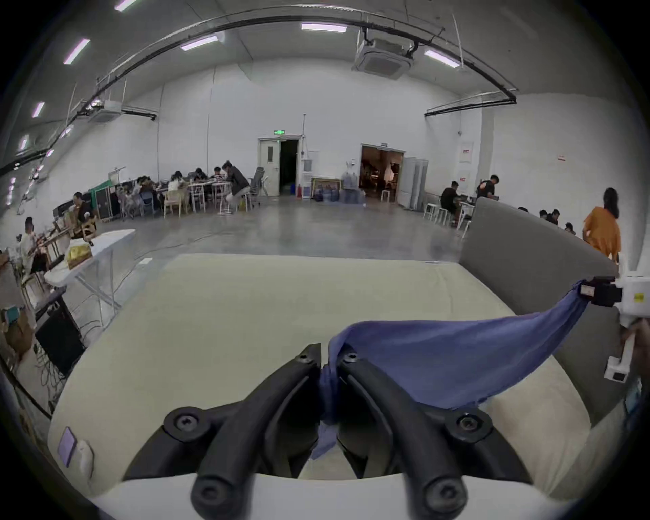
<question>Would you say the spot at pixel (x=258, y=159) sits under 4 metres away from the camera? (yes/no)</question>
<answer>No</answer>
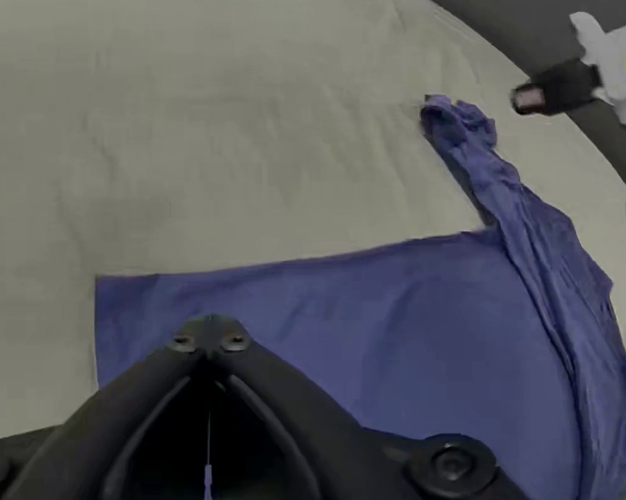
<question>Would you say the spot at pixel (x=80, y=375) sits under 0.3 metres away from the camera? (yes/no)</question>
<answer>Yes</answer>
